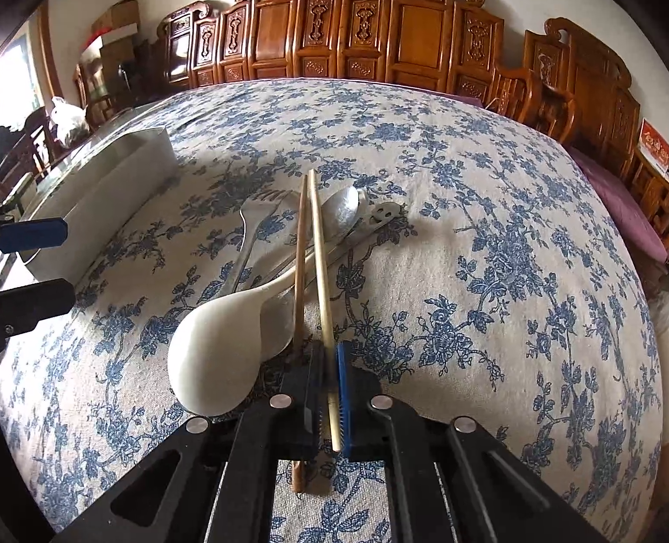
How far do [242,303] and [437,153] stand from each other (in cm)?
26.0

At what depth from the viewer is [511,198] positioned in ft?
0.71

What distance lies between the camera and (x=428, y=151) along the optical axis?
0.27 m

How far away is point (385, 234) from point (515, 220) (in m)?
0.13

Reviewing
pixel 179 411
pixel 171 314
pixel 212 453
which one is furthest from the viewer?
pixel 171 314

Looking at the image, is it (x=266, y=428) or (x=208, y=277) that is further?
(x=208, y=277)

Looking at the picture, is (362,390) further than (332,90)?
No

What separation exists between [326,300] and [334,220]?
0.207 ft

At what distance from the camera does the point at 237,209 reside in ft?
0.67

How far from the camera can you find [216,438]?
0.207 ft

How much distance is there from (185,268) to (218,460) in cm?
13.9

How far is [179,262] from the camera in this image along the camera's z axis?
0.555 feet

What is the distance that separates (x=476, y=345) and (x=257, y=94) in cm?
56.1

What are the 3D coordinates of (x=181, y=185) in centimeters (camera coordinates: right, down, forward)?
(-15.6, -9.1, 23.4)

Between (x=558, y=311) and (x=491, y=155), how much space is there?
0.746 feet

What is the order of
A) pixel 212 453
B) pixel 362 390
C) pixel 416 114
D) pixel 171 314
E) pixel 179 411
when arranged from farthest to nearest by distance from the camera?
1. pixel 416 114
2. pixel 171 314
3. pixel 179 411
4. pixel 362 390
5. pixel 212 453

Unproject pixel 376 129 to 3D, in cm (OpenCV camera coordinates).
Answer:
(5.3, -17.9, 30.1)

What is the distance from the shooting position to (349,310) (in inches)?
5.73

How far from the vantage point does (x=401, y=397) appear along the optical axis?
4.54 inches

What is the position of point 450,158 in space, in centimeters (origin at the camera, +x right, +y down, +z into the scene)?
(12.9, -12.7, 25.9)

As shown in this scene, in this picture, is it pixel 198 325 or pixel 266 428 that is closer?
pixel 266 428

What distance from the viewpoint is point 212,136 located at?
0.31m

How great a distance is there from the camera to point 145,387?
0.370 feet
